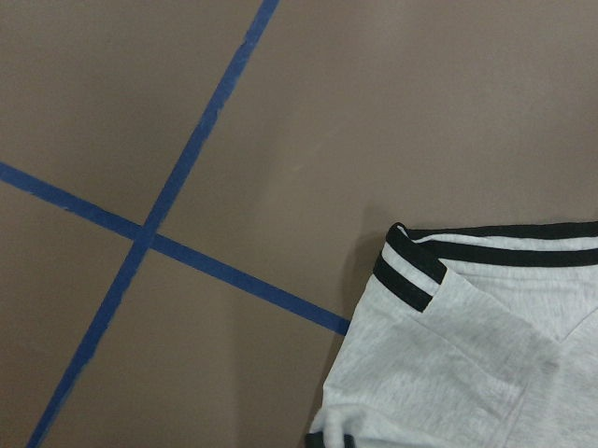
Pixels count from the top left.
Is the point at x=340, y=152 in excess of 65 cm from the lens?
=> no
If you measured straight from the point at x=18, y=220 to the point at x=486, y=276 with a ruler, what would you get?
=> ~29.4 cm
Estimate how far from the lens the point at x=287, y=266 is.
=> ~27.5 cm
